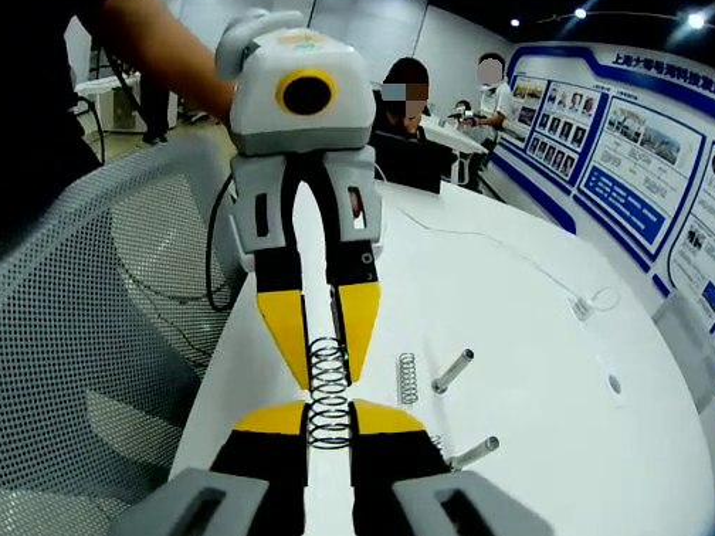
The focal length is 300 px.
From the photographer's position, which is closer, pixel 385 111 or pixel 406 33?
pixel 385 111

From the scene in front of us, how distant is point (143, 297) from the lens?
21.8cm

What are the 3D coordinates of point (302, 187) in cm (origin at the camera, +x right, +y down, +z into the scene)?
(-10.3, -15.3, 54.8)

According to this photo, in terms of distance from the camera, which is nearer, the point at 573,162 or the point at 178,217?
the point at 178,217

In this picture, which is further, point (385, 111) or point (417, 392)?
point (385, 111)

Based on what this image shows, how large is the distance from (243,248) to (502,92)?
9.639 ft

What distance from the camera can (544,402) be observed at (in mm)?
288

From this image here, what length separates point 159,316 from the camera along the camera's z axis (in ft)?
0.777

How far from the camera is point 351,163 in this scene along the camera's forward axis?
0.525 feet

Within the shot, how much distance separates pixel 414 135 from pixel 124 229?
1.137m

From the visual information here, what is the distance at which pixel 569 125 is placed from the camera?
233.9cm

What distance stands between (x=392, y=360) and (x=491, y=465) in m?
0.151

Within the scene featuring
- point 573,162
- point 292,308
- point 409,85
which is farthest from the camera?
point 573,162

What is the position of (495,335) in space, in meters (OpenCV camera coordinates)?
(0.187, 0.090, 0.364)

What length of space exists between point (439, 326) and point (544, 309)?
253mm

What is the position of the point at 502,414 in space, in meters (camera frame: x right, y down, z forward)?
(0.158, 0.156, 0.265)

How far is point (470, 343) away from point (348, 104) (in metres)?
0.306

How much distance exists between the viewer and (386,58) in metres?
3.729

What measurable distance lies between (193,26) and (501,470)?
5.782 metres

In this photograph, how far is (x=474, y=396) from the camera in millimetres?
277

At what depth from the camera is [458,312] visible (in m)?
0.380

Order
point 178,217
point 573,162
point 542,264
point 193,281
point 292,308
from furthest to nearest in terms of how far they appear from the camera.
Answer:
point 573,162 > point 542,264 > point 193,281 > point 178,217 > point 292,308

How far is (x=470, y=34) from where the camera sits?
11.084 feet
